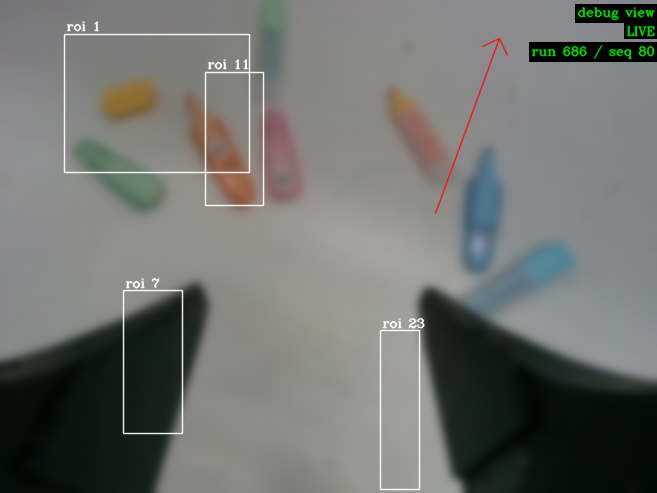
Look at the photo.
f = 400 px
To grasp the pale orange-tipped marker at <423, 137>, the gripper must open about 0.9in.
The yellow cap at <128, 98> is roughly 1.0in across.
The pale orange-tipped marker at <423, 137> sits 13.6in from the camera.
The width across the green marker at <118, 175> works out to 1.0in.
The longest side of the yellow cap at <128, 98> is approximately 1.7in.
